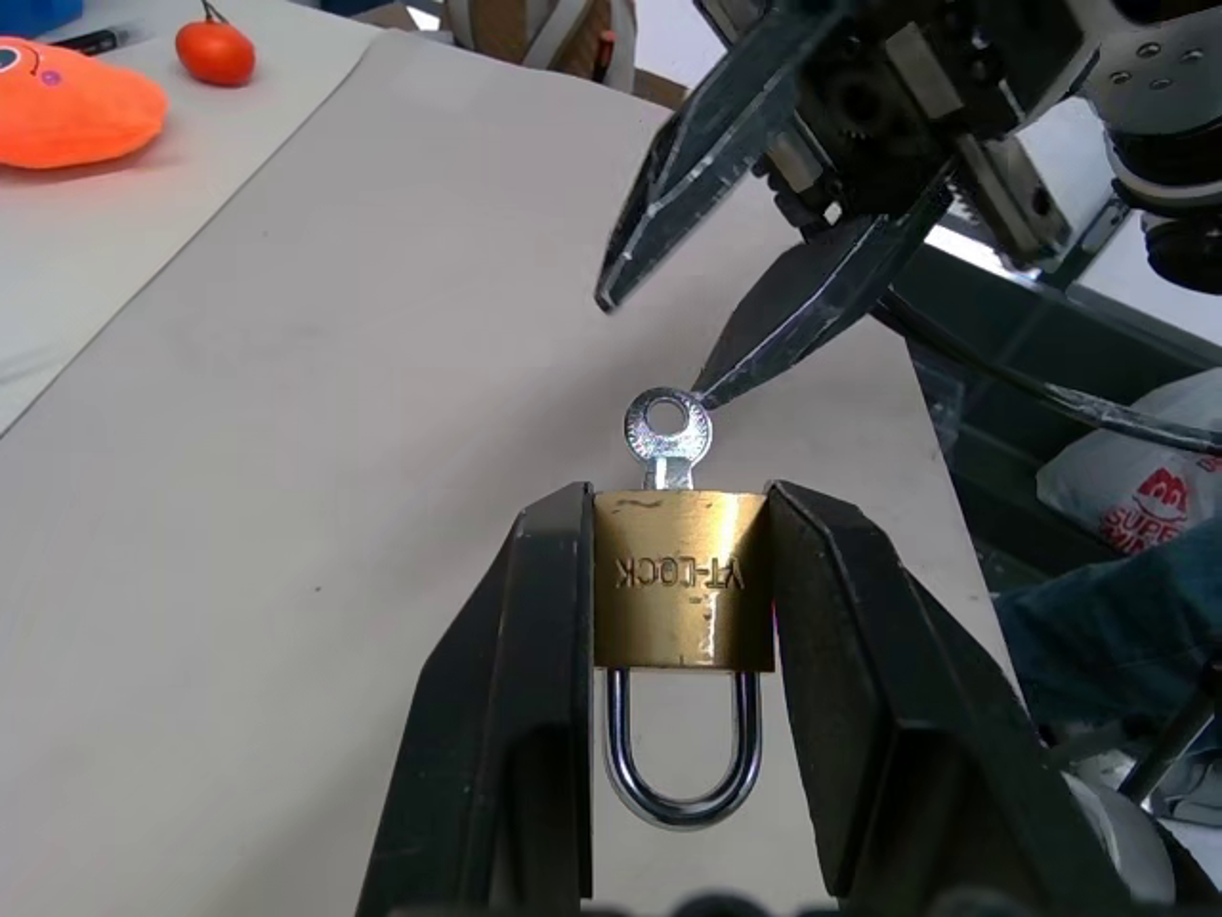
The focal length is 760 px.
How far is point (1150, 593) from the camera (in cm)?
69.1
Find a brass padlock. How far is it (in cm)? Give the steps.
Location: (680, 553)
Opposite edges: (683, 392), (683, 828)
Apparent size = 828 - 392 = 436 px
Physical size ~ 6.0 cm
Depth = focal length * physical size / apparent size = 760 * 6.0 / 436 = 10.5 cm
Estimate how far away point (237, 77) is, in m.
0.472
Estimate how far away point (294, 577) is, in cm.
24.6
